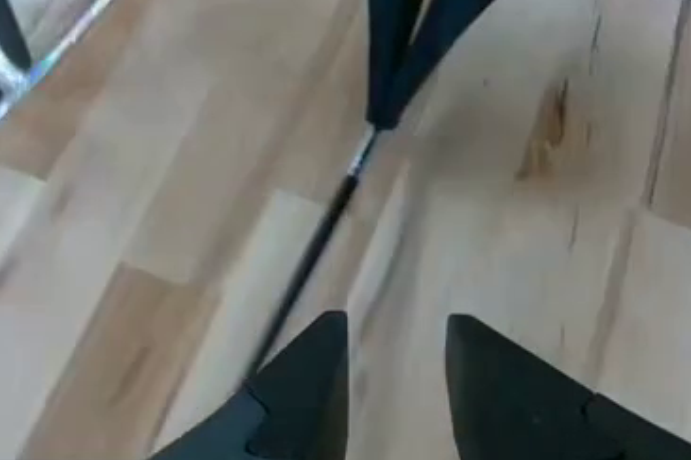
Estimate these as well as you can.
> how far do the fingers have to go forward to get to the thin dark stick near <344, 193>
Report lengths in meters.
0.138 meters
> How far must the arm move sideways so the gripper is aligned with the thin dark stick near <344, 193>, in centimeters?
left: 1.4 centimeters
